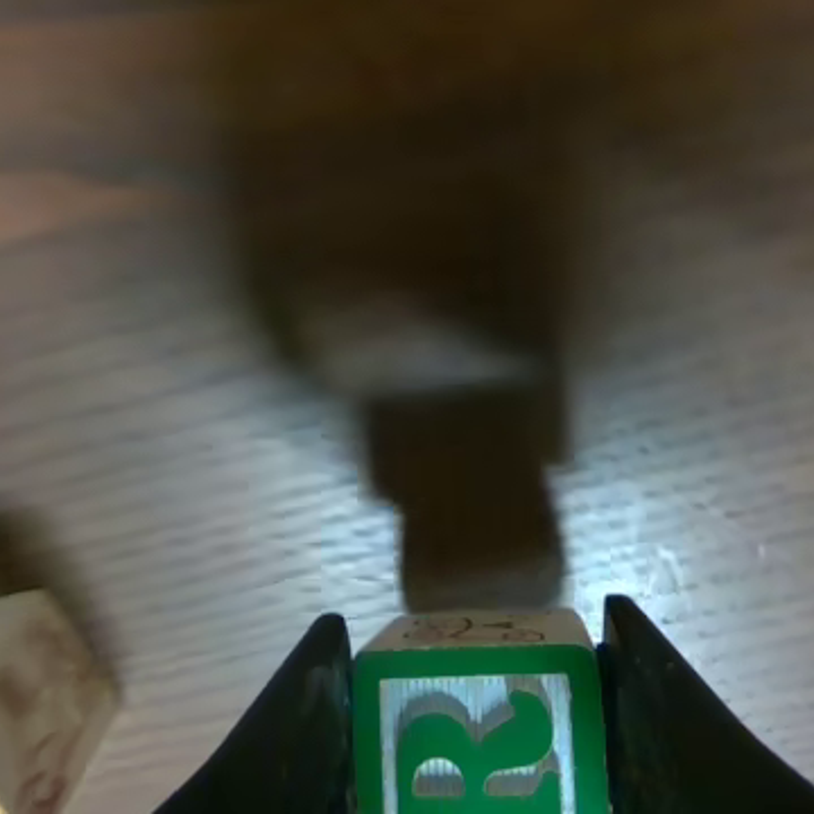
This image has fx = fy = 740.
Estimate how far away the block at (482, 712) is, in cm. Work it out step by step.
True size ≈ 2.7 cm
Edges: (353, 712), (600, 712)
Size in pixels = 600 - 353 = 247 px
Distance = focal length · true size / size in pixels = 740 · 2.7 / 247 = 8.1 cm
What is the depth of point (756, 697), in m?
0.131
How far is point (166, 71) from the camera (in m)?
0.092
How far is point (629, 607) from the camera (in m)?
0.089
